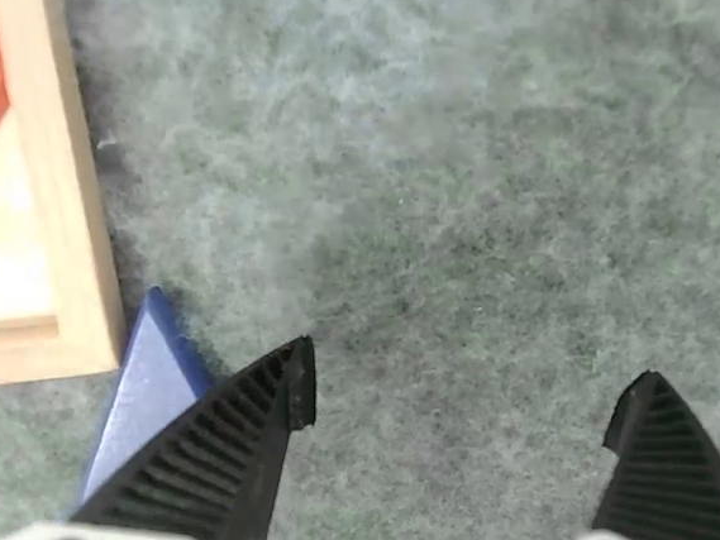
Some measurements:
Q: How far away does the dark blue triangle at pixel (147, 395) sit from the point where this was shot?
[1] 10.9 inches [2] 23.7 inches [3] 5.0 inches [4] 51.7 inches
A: [3] 5.0 inches
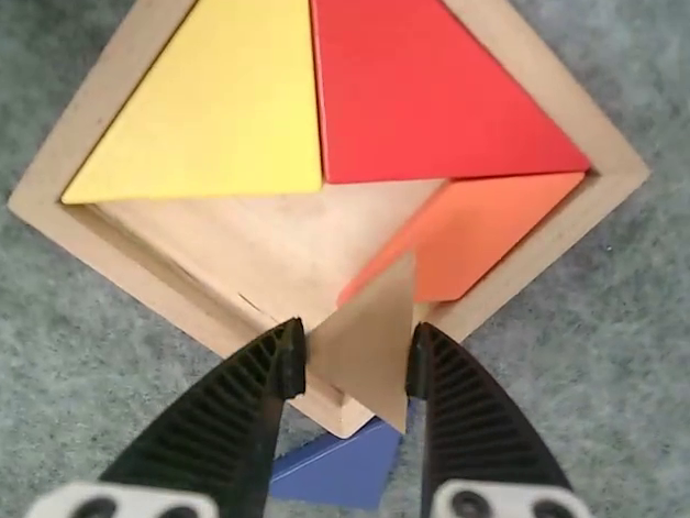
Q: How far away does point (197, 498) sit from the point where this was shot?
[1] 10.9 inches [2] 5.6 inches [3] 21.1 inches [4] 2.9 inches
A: [4] 2.9 inches
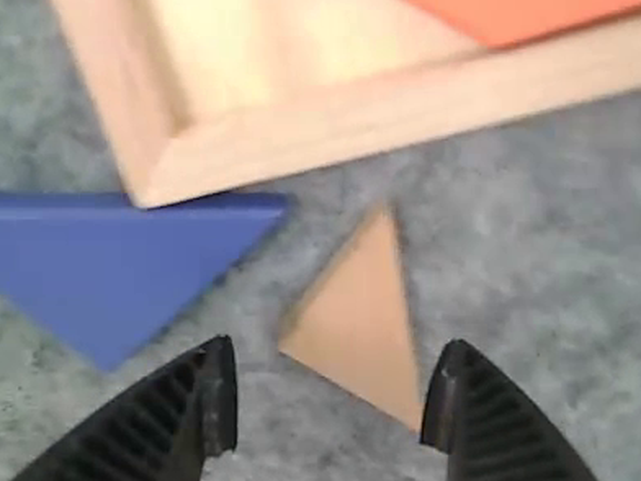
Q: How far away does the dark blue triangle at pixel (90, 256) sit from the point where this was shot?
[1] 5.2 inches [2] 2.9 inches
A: [1] 5.2 inches
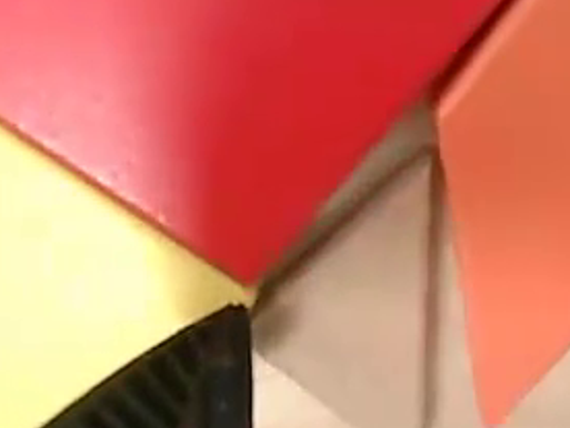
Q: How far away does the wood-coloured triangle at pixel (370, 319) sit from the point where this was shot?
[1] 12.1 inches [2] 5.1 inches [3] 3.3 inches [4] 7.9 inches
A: [2] 5.1 inches
